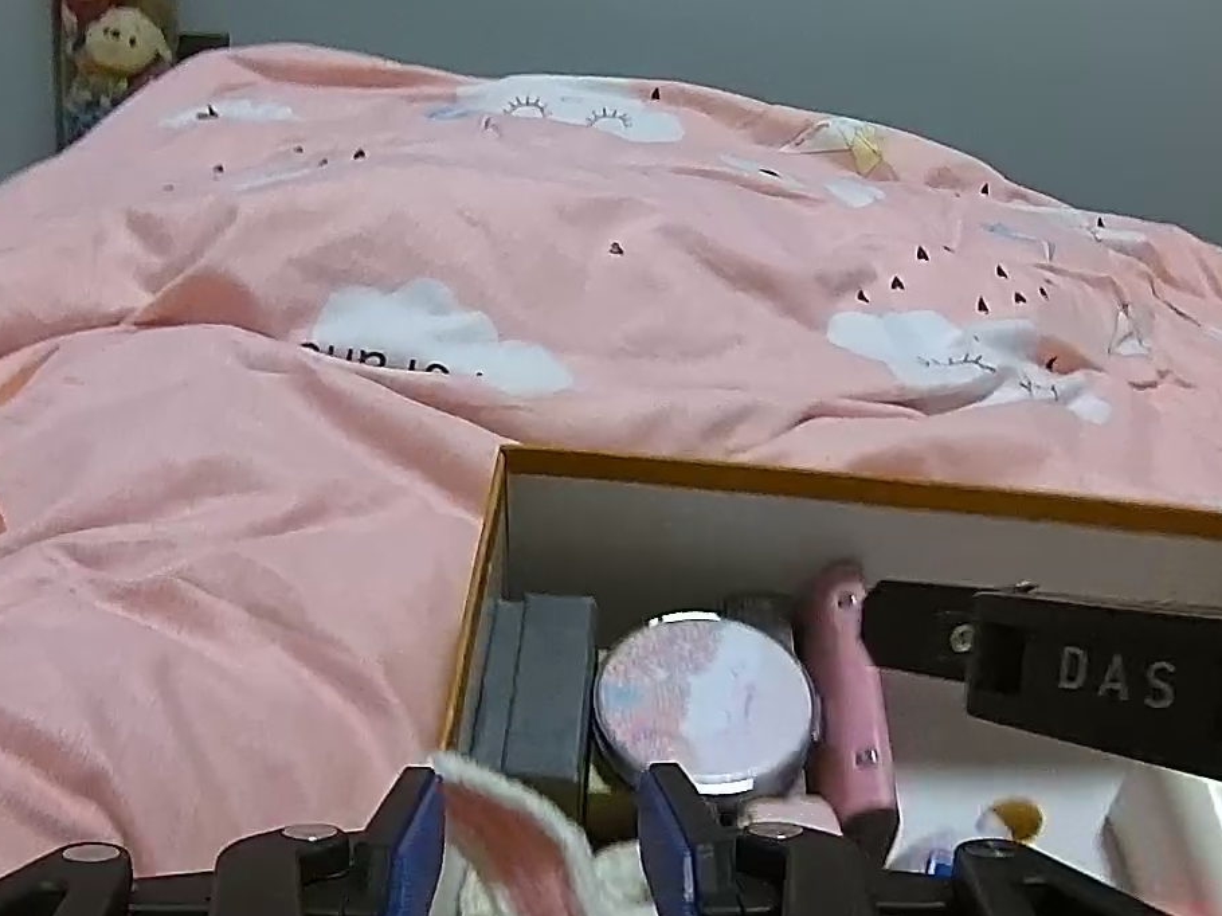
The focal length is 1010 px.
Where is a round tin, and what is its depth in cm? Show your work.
Location: (702, 695)
Opposite edges: (594, 684), (813, 724)
Span in pixels = sqrt((813 - 594)^2 + (724 - 684)^2) = 223 px
Actual span: about 7.0 cm
Depth = focal length * actual span / span in pixels = 1010 * 7.0 / 223 = 31.7 cm
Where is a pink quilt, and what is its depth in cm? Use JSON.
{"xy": [75, 519], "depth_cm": 36.7}
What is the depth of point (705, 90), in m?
1.104
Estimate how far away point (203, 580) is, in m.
0.326
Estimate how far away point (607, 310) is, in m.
0.564
